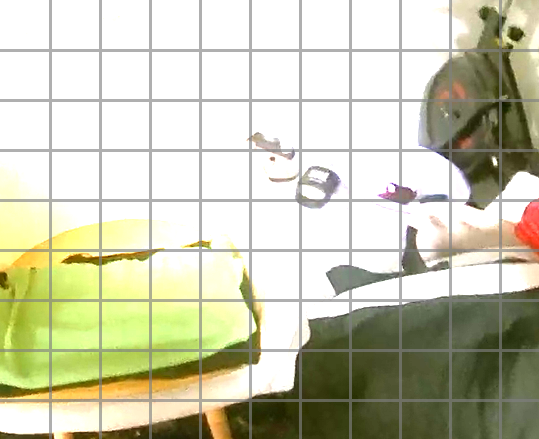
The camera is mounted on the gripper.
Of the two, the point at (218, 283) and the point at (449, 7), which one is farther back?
point at (449, 7)
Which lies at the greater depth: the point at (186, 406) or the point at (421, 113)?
point at (421, 113)
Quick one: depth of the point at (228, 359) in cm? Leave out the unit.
68.7
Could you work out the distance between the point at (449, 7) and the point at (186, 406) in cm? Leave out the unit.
174.6
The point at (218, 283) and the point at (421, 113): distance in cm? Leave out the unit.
149.7
